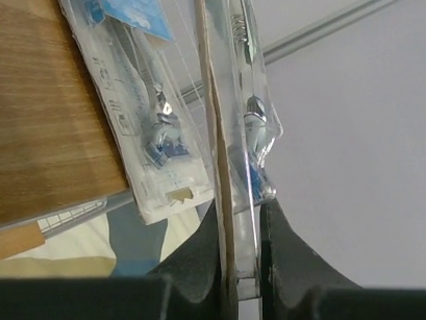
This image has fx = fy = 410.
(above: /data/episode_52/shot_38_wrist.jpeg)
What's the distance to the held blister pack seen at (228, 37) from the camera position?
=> 9.0 cm
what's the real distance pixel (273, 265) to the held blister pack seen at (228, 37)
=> 5.0 cm
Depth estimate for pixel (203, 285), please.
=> 7.3 cm
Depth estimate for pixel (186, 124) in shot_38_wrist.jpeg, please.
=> 28.7 cm
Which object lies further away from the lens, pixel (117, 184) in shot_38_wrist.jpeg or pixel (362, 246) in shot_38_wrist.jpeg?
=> pixel (362, 246) in shot_38_wrist.jpeg
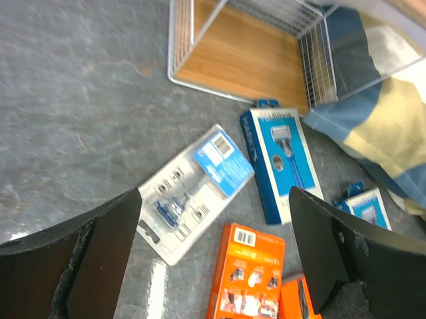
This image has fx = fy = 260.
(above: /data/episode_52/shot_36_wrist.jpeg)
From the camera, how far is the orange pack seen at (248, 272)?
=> 35.4 cm
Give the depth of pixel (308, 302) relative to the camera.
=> 39.7 cm
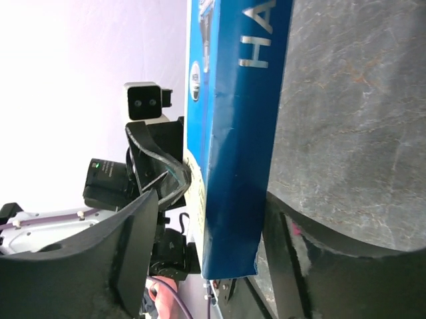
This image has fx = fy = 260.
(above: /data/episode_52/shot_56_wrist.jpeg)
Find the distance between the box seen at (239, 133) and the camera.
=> 11.6 cm
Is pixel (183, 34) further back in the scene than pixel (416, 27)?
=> yes
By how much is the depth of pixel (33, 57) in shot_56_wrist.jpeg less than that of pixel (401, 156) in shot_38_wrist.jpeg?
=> 13.2 cm
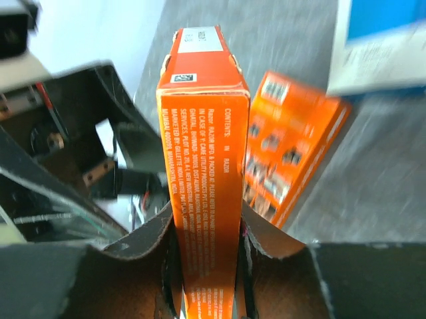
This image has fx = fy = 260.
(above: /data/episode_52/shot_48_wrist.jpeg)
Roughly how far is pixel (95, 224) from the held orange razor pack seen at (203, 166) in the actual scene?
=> 11.8 cm
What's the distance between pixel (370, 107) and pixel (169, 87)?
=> 22.1 cm
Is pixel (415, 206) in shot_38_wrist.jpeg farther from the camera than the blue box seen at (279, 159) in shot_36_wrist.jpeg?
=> yes
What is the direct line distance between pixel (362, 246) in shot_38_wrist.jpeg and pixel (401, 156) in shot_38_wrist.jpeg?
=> 19.8 cm
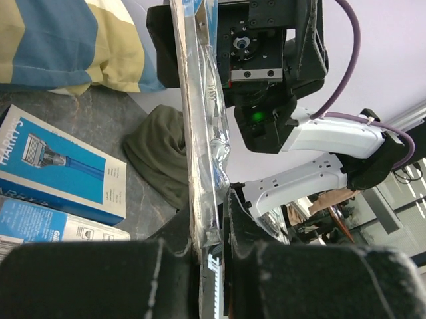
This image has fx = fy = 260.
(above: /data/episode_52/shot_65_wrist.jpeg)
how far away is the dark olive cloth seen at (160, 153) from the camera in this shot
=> 52.6 cm
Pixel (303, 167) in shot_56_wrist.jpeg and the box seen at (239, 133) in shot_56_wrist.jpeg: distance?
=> 22.0 cm
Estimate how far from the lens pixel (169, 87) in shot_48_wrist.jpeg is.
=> 6.7 cm
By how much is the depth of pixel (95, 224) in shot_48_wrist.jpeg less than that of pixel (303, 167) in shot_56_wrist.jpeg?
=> 15.0 cm
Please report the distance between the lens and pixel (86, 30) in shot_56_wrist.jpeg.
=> 65.3 cm
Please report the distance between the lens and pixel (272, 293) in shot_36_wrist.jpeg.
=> 36.5 cm
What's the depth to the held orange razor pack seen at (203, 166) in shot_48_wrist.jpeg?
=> 7.6 cm
